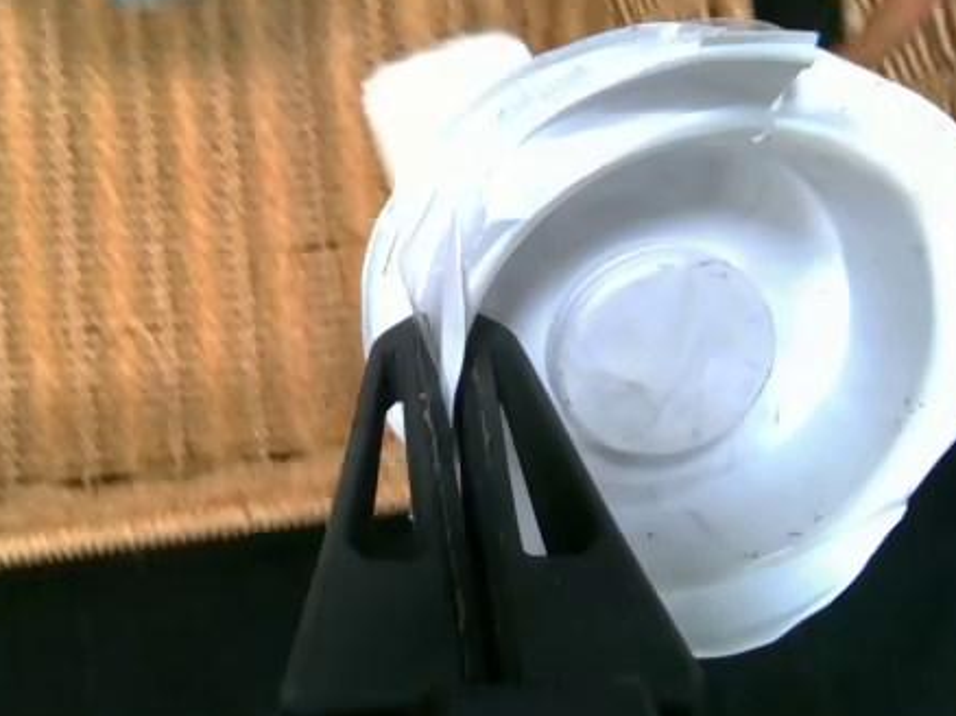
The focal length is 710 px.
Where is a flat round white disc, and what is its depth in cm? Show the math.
Position in the image: (723, 356)
Edge pixels: (551, 351), (771, 351)
Apparent size = 771 − 551 = 220 px
True size ≈ 4.4 cm
Depth = focal length × true size / apparent size = 710 × 4.4 / 220 = 14.2 cm
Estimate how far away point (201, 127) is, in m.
0.254
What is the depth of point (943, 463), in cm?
28.9
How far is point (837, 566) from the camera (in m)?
0.135
